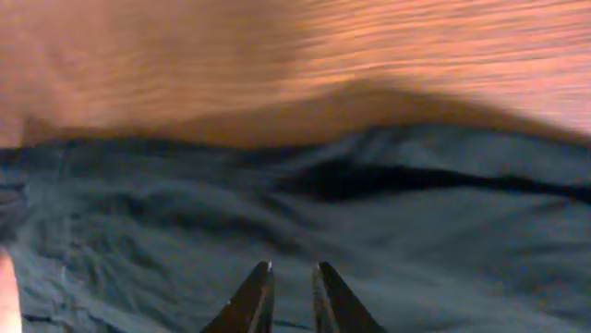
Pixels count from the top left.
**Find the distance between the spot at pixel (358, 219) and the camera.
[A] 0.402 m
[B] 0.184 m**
B

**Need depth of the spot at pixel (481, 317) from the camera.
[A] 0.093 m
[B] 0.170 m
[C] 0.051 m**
B

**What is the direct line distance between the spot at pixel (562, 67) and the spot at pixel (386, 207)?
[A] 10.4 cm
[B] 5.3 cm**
A

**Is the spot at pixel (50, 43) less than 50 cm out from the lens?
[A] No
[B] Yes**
B

